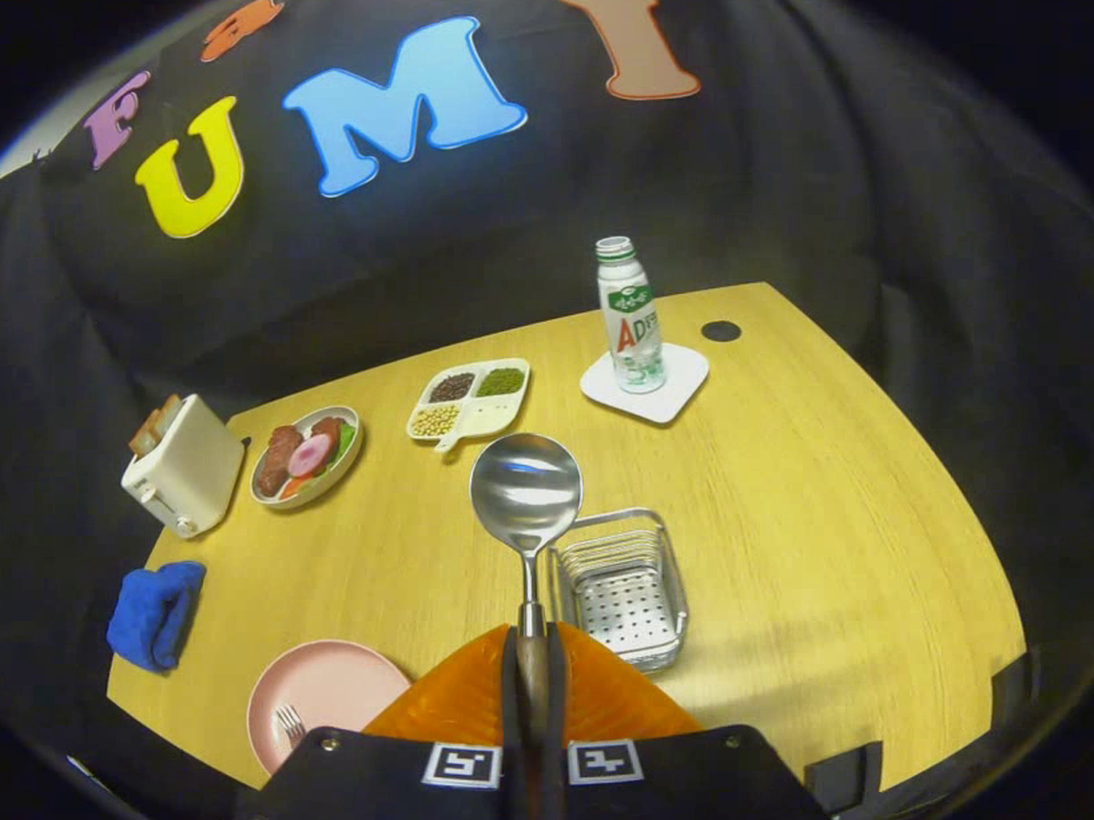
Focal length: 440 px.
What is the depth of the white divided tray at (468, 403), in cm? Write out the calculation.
True size ~ 17.8 cm
Opposite edges: (408, 425), (529, 379)
Apparent size = sqrt((529 - 408)**2 + (425 - 379)**2) = 129 px
Depth = focal length * true size / apparent size = 440 * 17.8 / 129 = 60.7 cm
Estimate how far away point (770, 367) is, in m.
0.470
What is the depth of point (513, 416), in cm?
51.8
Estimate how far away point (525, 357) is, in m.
0.649
